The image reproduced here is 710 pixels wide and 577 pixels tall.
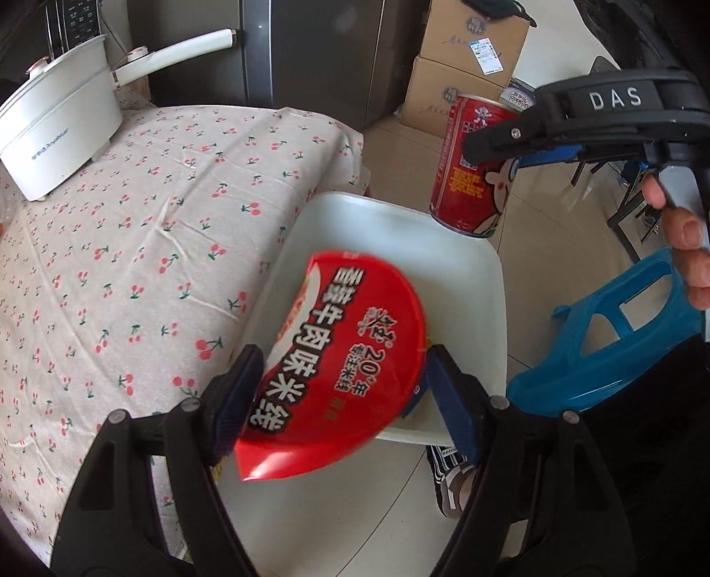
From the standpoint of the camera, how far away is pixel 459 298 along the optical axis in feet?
1.027

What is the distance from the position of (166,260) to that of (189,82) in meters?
0.556

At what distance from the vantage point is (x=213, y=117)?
10.77 inches

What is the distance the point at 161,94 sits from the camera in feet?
1.582

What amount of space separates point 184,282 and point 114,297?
0.209 ft

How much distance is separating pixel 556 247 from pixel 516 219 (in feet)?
0.573

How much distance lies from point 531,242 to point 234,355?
82.1cm

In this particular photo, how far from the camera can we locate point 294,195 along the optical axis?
8.18 inches

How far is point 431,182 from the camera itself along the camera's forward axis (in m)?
0.731

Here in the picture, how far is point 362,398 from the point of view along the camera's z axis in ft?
0.286

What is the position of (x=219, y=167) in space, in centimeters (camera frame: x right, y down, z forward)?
(-11.3, -10.1, 21.5)

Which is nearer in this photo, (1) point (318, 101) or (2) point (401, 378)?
(2) point (401, 378)

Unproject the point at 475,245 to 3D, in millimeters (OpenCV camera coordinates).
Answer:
(146, -37, 276)

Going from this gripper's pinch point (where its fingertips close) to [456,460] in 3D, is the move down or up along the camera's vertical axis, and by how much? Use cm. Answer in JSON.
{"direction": "down", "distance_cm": 23.3}

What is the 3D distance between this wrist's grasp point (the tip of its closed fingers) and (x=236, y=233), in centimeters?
11.3

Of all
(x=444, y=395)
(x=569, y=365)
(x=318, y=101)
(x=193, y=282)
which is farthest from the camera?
(x=318, y=101)

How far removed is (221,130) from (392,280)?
273 millimetres

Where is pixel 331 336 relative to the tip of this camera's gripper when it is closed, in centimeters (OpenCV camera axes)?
(-0.4, -1.4, -3.1)

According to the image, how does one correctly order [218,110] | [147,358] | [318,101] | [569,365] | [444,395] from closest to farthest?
[444,395] → [147,358] → [218,110] → [569,365] → [318,101]

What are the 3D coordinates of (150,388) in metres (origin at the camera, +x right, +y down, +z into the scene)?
(-0.113, 0.064, 0.121)

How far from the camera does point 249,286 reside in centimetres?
16.9

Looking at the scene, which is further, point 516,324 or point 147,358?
point 516,324

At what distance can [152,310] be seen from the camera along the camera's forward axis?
14.7cm

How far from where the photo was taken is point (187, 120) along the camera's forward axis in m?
0.274

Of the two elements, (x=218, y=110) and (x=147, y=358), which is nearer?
(x=147, y=358)

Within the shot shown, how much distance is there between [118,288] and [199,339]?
8.8 centimetres

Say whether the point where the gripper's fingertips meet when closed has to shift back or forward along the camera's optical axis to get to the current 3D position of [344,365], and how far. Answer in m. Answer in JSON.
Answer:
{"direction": "back", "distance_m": 0.037}
